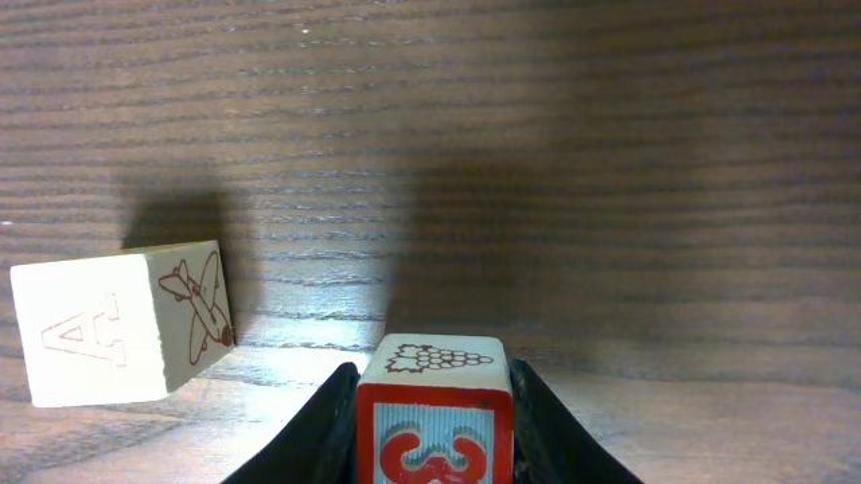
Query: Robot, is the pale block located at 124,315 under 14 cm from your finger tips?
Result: yes
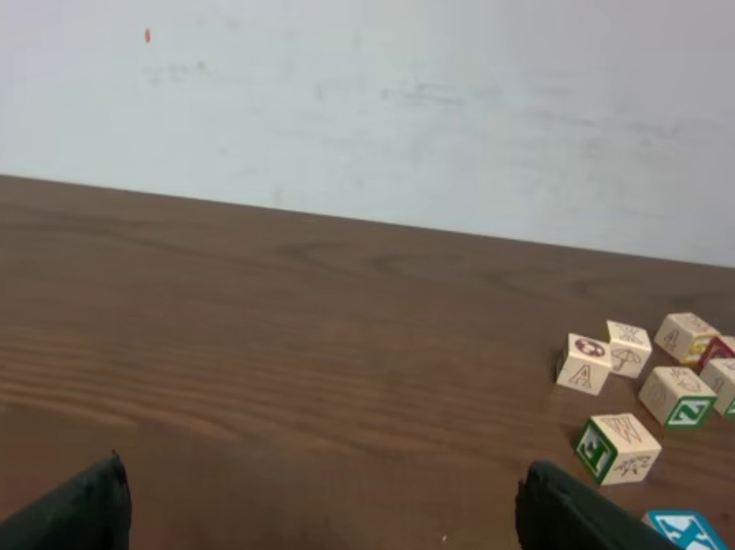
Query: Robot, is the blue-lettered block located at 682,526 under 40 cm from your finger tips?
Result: yes
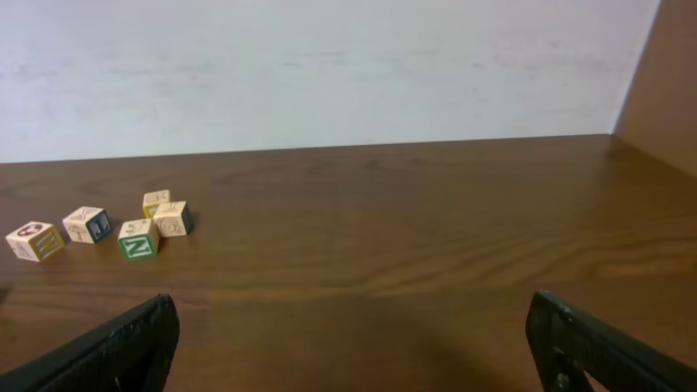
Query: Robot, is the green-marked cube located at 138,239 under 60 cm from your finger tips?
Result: yes
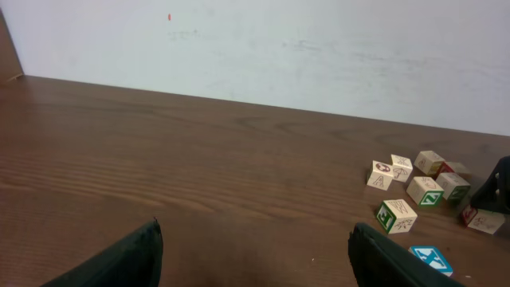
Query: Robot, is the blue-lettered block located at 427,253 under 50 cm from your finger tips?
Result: yes
